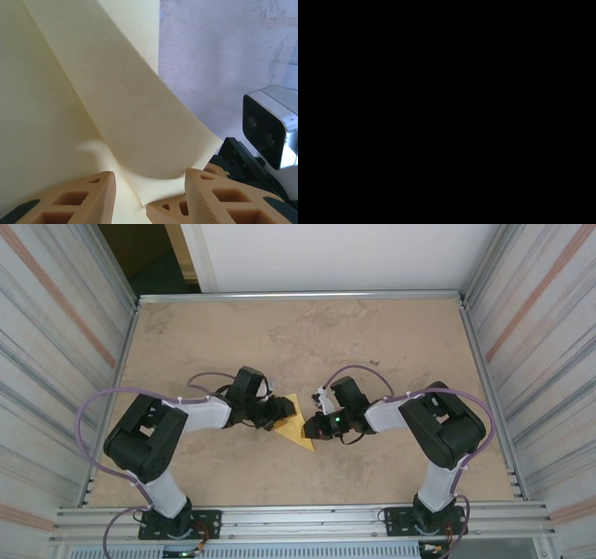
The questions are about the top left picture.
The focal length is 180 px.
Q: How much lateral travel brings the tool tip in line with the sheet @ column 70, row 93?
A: 0.033 m to the left
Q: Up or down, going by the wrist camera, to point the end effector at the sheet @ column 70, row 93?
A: Up
